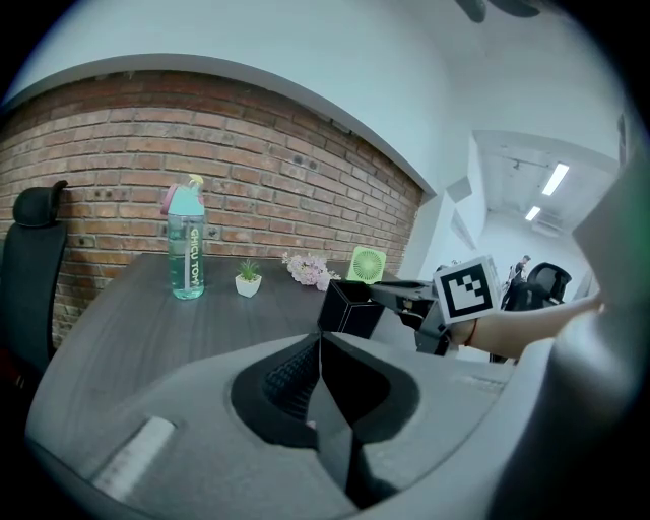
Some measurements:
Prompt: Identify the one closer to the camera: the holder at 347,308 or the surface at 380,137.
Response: holder at 347,308

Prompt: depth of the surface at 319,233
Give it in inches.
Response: 30.4

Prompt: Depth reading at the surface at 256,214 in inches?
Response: 22.9

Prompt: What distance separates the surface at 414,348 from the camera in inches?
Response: 12.3

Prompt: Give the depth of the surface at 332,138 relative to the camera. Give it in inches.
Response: 24.3

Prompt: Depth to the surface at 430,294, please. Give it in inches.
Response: 7.5

